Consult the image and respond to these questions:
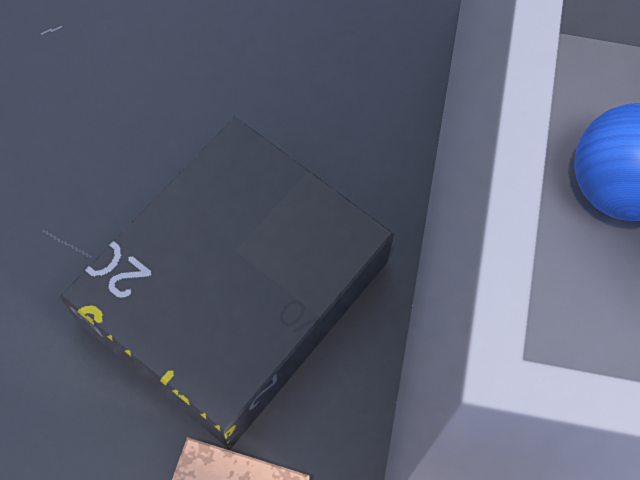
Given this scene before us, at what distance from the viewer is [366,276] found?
1.054 ft

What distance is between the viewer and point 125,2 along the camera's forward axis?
377 mm

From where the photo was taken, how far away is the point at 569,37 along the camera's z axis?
0.372 m

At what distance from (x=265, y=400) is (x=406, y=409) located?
59 millimetres

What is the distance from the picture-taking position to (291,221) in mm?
314

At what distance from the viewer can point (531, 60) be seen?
172mm

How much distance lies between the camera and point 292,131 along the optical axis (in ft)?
1.173

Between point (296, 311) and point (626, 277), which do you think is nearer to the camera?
point (296, 311)

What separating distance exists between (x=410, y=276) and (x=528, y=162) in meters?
0.175

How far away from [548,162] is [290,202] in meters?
0.100

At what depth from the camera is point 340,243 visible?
312 millimetres

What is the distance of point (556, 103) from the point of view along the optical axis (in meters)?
0.361

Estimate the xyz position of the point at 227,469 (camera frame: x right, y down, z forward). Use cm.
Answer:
(-2.8, 6.8, 29.0)

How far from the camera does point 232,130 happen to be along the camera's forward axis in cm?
32.6

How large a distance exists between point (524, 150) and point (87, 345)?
0.202 meters

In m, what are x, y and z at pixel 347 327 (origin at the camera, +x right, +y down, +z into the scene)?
(0.009, 0.030, 0.330)

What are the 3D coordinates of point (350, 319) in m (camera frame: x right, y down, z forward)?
(0.010, 0.027, 0.331)

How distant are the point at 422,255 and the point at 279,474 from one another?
0.088m

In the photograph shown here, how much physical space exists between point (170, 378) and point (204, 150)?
78 millimetres

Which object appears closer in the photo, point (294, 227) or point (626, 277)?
point (294, 227)
